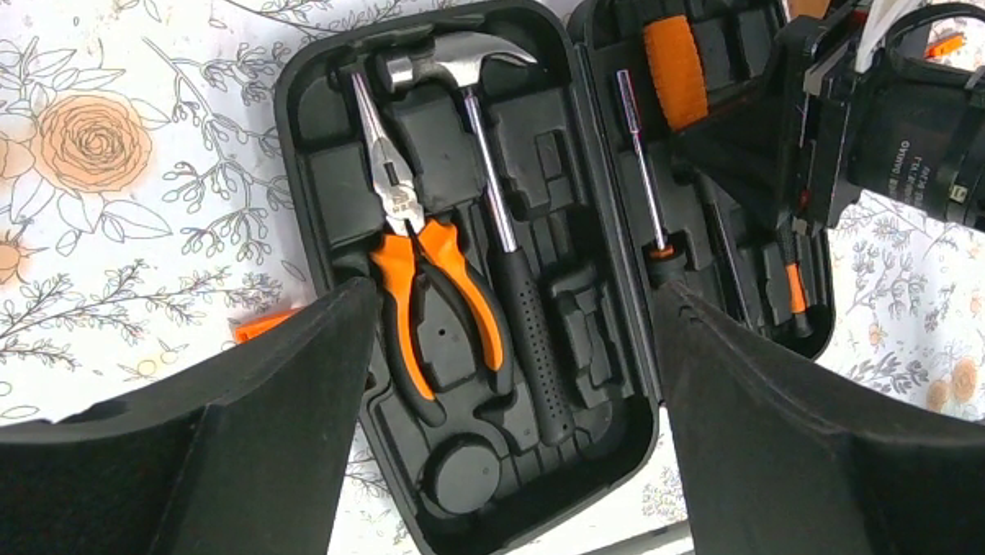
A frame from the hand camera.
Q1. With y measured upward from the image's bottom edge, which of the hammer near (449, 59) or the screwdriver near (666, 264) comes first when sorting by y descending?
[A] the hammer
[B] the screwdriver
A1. A

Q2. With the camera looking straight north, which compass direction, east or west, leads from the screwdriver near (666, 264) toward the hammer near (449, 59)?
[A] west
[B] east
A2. A

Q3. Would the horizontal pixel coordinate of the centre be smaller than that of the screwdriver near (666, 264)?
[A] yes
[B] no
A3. A

